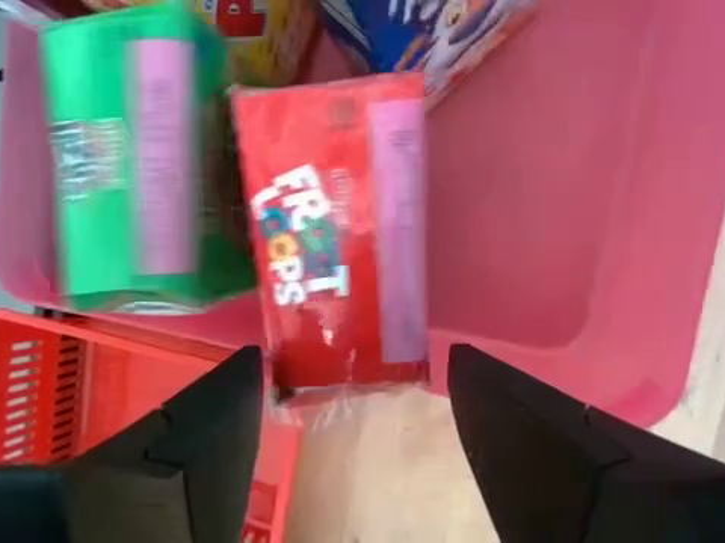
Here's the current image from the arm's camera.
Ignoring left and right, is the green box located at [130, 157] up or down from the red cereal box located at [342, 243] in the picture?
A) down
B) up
B
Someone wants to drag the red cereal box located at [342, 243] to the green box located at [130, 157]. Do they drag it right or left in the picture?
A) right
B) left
B
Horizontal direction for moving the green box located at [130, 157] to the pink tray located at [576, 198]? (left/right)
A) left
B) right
B
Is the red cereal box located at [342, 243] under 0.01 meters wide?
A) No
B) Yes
A
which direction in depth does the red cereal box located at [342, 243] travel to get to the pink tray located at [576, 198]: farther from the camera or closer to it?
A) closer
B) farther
B
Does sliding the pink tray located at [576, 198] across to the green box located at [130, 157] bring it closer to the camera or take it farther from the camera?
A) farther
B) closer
B
